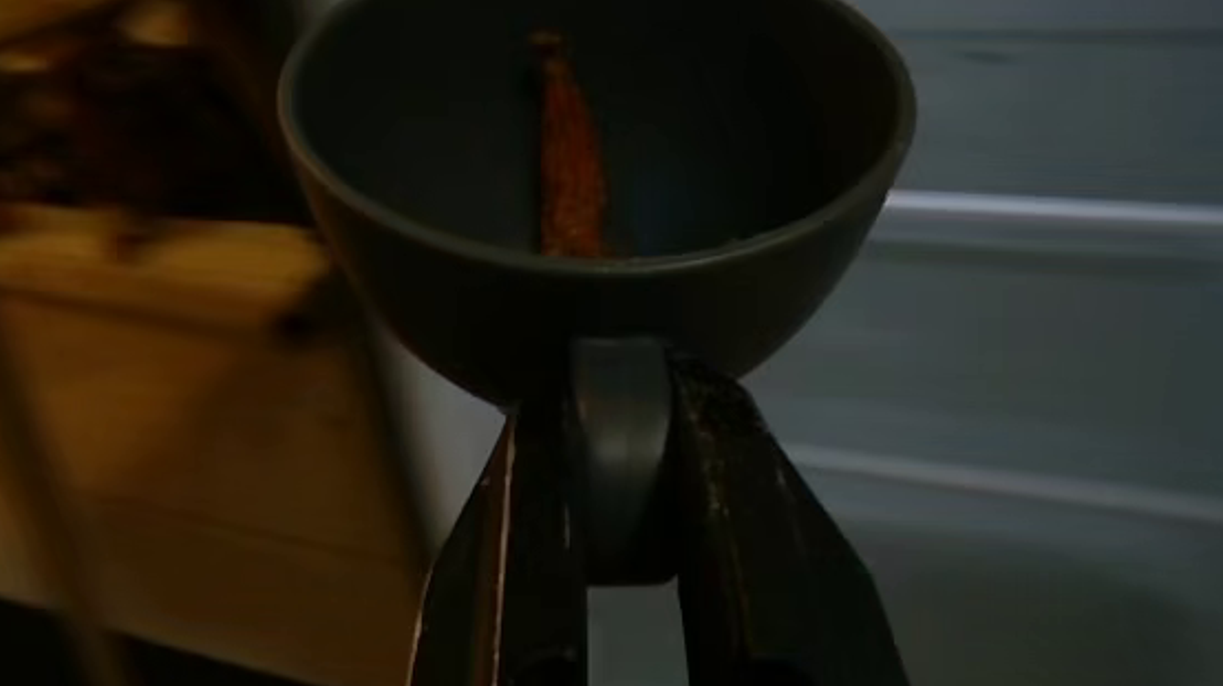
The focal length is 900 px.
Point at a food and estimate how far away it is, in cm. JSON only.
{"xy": [572, 168], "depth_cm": 17.1}
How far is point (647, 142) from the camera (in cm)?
18.8
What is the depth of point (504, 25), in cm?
17.6
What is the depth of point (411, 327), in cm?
12.1
